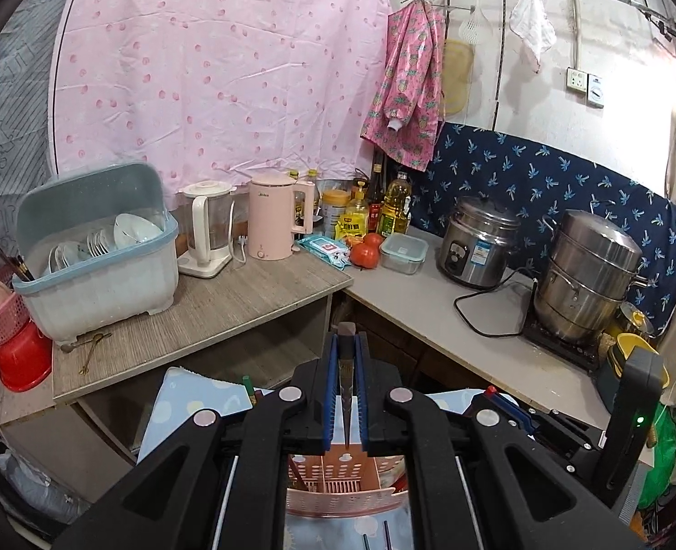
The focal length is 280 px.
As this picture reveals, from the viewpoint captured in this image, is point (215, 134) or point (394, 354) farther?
point (394, 354)

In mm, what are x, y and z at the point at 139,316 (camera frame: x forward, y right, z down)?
(522, -457, 97)

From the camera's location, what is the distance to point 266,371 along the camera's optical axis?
2.907 feet

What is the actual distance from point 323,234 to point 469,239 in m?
0.51

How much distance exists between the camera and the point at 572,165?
0.67 m

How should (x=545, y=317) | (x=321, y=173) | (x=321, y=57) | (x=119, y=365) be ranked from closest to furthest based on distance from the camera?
1. (x=119, y=365)
2. (x=545, y=317)
3. (x=321, y=57)
4. (x=321, y=173)

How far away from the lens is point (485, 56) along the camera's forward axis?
81.2 centimetres

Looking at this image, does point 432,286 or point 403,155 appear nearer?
point 432,286

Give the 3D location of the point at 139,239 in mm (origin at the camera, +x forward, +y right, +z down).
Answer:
(495, -431, -72)

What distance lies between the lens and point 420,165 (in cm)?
108.1

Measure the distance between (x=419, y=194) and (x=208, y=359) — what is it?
3.707 feet

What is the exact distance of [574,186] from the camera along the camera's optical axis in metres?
0.69

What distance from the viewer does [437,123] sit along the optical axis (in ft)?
3.17

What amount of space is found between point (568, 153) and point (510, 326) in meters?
0.66

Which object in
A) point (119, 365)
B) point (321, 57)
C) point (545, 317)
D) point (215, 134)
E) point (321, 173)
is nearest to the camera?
point (119, 365)

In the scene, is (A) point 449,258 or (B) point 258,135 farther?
(A) point 449,258

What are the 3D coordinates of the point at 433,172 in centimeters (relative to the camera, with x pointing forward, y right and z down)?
(112.4, 41.6, -44.9)

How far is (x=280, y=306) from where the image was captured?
644 millimetres

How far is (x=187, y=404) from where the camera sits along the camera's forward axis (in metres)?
0.42

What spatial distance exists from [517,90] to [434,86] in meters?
0.37

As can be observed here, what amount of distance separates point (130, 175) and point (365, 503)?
751 millimetres

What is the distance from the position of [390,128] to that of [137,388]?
1.28m

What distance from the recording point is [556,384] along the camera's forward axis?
1.636 ft
